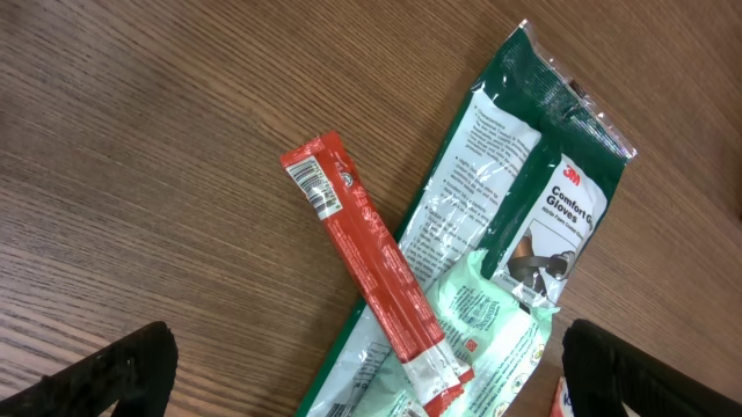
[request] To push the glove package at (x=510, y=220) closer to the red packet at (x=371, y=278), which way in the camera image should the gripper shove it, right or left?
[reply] left
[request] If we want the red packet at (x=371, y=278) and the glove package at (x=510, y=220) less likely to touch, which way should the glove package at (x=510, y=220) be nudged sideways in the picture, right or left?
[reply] right
